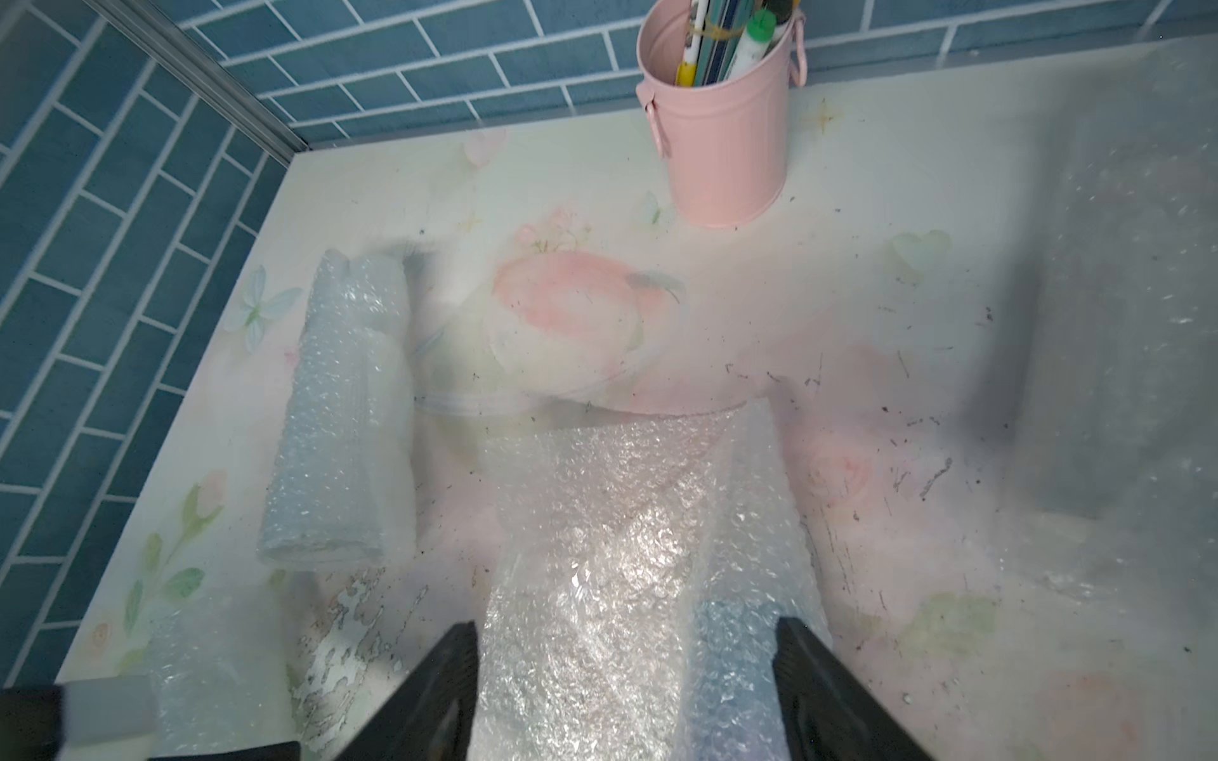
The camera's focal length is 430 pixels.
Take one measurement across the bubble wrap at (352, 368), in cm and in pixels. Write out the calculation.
Physical span ≈ 22.6 cm
Opposite edges: (335, 565), (363, 258)
Span in pixels = √((363 − 335)² + (565 − 258)²) = 308 px
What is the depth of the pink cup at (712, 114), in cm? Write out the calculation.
Physical span ≈ 9.3 cm
Opposite edges: (644, 108), (786, 122)
Span in pixels = √((786 − 644)² + (122 − 108)²) = 143 px
Distance = focal length × physical span / span in pixels = 430 × 9.3 / 143 = 28.0 cm
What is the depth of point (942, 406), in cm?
26.2
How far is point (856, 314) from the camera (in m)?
0.29
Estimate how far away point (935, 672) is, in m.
0.22
